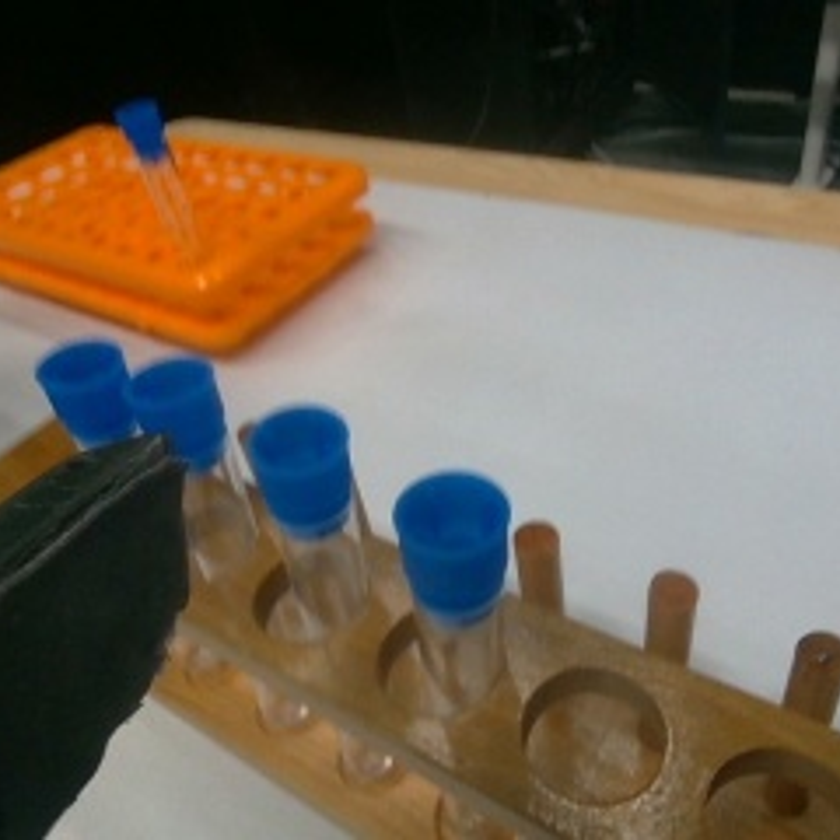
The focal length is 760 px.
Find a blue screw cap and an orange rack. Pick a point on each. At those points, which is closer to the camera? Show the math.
Blue screw cap: pixel (299, 442), depth ≈ 12.7 cm
Orange rack: pixel (57, 218), depth ≈ 40.3 cm
Depths: 12.7 < 40.3
Answer: blue screw cap
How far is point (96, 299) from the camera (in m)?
0.39
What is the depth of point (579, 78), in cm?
186.5
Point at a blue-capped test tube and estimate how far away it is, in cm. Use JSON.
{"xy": [138, 117], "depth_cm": 29.4}
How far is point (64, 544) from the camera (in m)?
0.07
